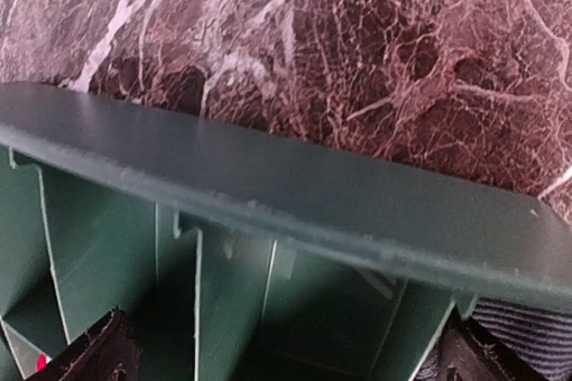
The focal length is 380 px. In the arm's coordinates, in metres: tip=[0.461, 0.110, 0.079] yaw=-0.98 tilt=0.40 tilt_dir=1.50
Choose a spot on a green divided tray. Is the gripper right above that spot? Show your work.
Green divided tray: at (288, 275)
Going straight down, the gripper lands at: (332, 255)
Offset right in the image: about -0.018 m
Offset up in the image: about -0.013 m
Image right, in the arm's axes = (cos(yaw), sin(yaw)) = (cos(-0.98), sin(-0.98)) = (0.557, -0.830)
Image up, in the arm's axes = (-sin(yaw), cos(yaw)) = (0.830, 0.557)
Move = offset right * image right + offset up * image up = -0.018 * (0.557, -0.830) + (-0.013) * (0.830, 0.557) = (-0.021, 0.008) m
Goal = tip + move = (0.461, 0.110) + (-0.021, 0.008) = (0.440, 0.118) m
Length of the move = sqrt((-0.021)^2 + 0.008^2) = 0.022 m
Lined up (within 0.02 m)? 0.022 >= 0.02, so no
